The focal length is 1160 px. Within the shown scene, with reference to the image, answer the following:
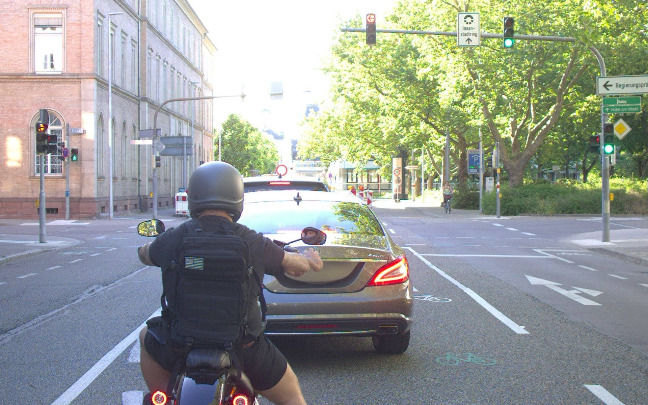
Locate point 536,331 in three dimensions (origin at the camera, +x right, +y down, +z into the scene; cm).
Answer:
(221, 137, 1195)

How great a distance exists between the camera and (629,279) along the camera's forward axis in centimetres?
1927

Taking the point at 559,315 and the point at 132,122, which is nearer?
the point at 559,315

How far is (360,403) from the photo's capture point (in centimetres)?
807

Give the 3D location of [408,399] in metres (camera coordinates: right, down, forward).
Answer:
(0.61, 1.41, 8.17)

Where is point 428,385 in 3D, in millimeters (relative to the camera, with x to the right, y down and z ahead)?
(814, 1415, 8801)

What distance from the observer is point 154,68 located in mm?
60733

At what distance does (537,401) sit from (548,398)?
0.72ft

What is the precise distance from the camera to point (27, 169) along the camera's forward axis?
1906 inches

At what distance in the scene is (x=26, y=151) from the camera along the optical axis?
159 ft

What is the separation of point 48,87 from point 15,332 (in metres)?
37.4

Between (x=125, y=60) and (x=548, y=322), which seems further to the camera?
(x=125, y=60)

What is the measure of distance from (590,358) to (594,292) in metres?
6.77

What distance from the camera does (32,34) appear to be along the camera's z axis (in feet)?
159

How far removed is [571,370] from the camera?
9.62 m

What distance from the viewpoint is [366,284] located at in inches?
360

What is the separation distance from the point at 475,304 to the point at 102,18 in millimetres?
36586

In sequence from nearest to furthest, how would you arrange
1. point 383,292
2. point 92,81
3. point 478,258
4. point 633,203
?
1. point 383,292
2. point 478,258
3. point 92,81
4. point 633,203

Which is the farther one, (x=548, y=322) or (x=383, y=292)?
(x=548, y=322)

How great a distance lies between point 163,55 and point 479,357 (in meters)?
55.5

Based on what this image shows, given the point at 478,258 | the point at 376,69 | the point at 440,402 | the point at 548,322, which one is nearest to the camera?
the point at 440,402

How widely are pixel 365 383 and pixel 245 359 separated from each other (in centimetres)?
402

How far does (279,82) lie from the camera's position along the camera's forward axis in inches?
2045
